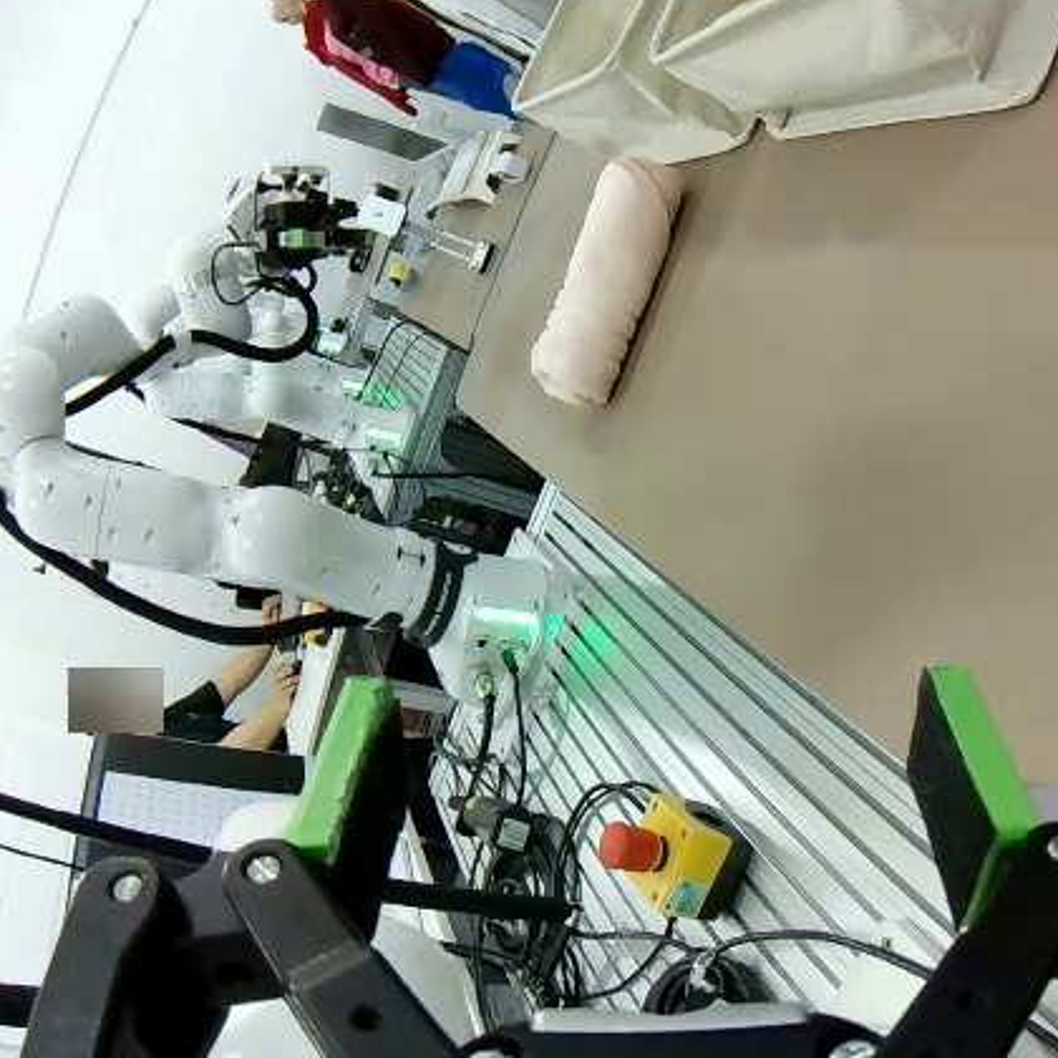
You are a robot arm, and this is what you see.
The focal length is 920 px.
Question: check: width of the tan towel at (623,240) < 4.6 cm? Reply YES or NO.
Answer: NO

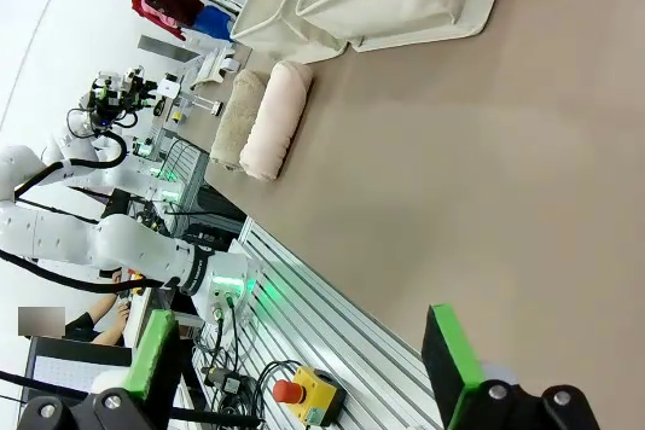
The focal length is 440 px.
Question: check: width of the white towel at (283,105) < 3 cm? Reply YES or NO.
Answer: NO

